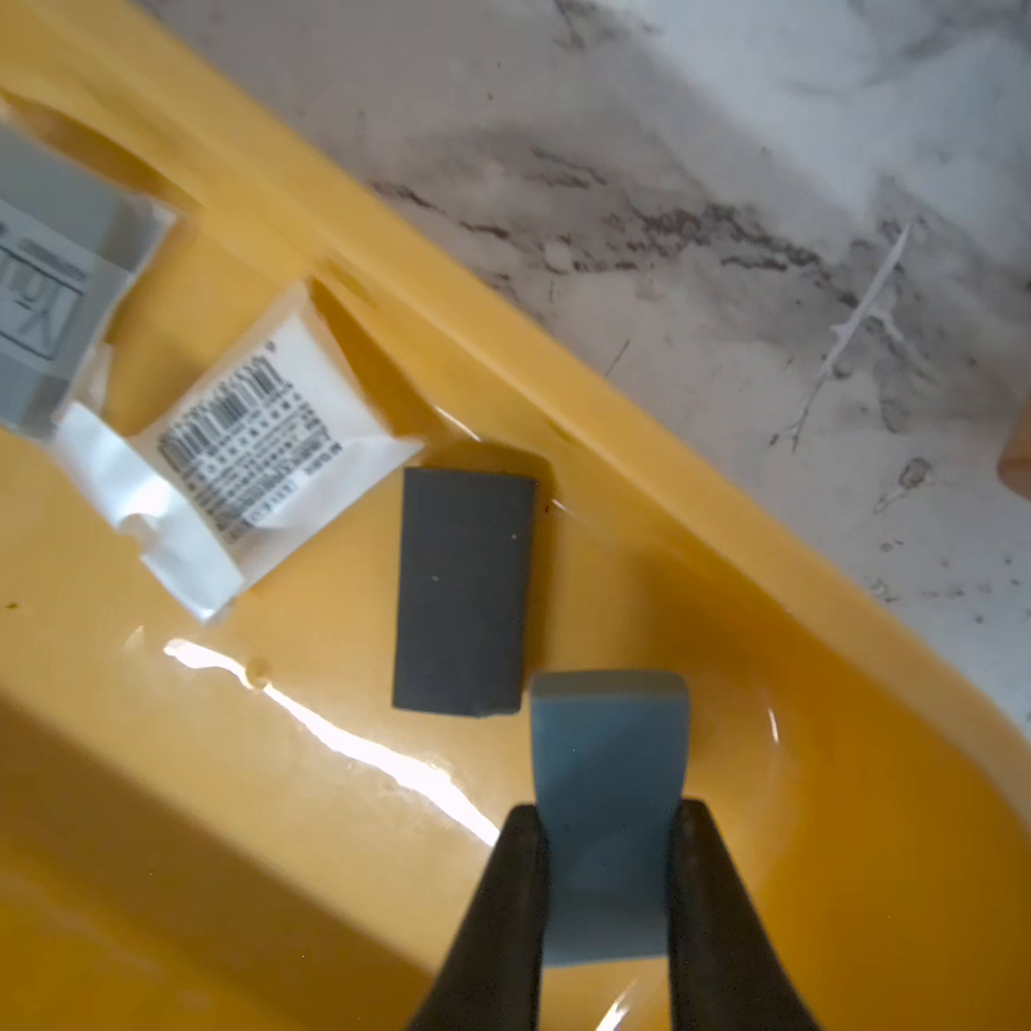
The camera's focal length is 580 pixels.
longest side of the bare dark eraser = 44 mm
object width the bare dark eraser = 24 mm
